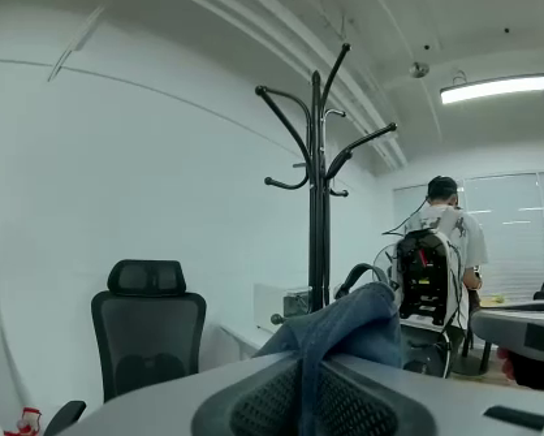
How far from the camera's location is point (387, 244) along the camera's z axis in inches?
117.94

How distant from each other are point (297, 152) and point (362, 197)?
1443mm

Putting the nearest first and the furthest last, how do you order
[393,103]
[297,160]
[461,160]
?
[297,160] → [461,160] → [393,103]

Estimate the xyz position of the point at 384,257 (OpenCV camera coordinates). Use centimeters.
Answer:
(161.5, 52.5, 249.7)

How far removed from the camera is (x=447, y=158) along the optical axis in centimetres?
246.5

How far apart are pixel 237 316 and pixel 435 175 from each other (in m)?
3.475

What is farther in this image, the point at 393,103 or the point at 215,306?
the point at 393,103

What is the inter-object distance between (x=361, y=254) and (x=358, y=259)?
110 millimetres

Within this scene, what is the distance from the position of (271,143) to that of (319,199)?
1440mm

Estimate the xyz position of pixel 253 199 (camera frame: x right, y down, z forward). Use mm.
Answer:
(-146, -141, 1551)

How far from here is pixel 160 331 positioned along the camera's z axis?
778 mm

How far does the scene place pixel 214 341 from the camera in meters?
1.146

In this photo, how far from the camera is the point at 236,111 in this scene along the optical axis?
61.45 inches

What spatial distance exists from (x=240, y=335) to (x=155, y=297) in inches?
19.81

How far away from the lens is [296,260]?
175.5 centimetres

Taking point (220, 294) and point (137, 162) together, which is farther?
point (220, 294)

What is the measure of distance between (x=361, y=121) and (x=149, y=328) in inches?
107.59

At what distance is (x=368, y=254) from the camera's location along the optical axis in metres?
2.720

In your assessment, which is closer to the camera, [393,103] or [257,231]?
[257,231]

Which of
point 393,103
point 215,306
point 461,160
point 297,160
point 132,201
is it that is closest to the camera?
point 132,201

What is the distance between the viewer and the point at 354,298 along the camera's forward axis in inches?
3.65

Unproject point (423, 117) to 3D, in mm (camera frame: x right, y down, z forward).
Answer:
(2589, -1946, 2822)

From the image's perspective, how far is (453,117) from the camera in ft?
8.021
